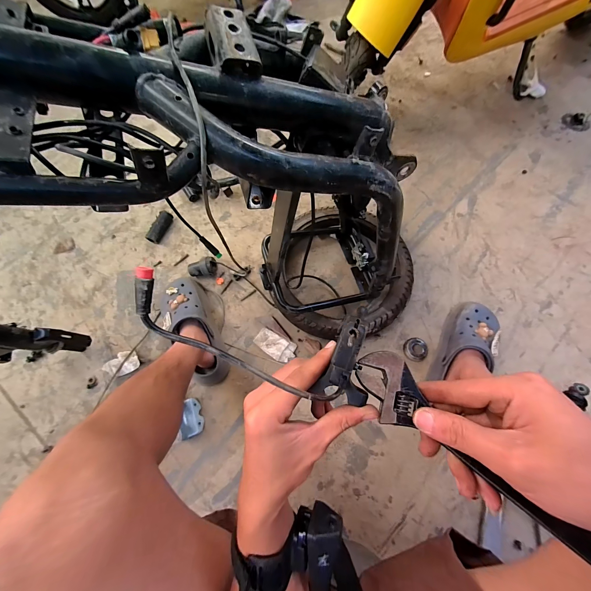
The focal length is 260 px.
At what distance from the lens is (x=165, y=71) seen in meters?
0.206

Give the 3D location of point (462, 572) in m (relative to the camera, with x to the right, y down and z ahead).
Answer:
(0.187, 0.311, 0.288)

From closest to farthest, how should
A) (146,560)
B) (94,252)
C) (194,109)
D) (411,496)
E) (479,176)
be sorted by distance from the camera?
(194,109) → (146,560) → (411,496) → (94,252) → (479,176)

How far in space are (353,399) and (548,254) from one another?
33.23 inches

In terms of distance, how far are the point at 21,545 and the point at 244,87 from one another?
39.2 centimetres

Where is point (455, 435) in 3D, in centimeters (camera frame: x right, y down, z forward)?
(11.0, 9.6, 17.7)

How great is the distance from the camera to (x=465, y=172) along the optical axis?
80.9cm

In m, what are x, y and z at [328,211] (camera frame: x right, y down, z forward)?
(0.089, -0.228, 0.697)

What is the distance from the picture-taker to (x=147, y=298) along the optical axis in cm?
12.4

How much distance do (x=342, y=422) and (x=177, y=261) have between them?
65.7 cm

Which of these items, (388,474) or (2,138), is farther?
(388,474)

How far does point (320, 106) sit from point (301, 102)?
0.88 inches

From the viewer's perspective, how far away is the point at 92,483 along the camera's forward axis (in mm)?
213

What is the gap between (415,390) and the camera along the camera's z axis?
0.207m

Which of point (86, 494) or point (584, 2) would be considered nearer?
point (86, 494)

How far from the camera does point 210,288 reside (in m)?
0.687

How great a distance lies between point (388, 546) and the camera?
1.600 feet

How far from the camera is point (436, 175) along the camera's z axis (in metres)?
0.809

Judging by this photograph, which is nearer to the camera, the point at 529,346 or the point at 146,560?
the point at 146,560

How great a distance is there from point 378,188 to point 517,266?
67.7 cm

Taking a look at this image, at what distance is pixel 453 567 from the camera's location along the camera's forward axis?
300 mm

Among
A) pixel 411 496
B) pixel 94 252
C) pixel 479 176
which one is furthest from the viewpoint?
pixel 479 176

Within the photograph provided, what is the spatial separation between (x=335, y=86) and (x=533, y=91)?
1.111 meters
